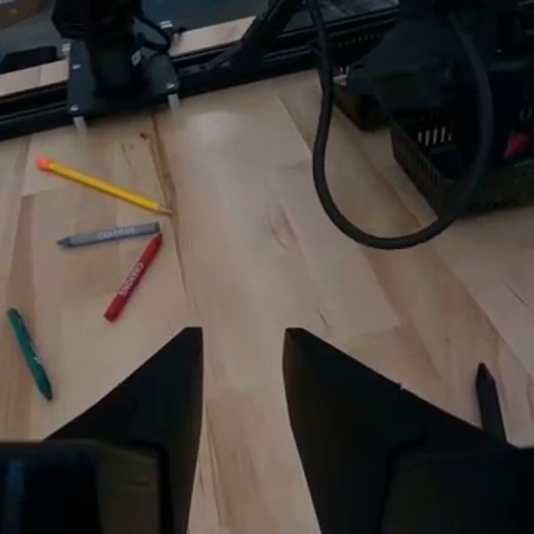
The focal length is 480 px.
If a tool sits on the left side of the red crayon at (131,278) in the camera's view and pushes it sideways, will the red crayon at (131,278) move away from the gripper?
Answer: no
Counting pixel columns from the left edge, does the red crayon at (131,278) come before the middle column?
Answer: yes
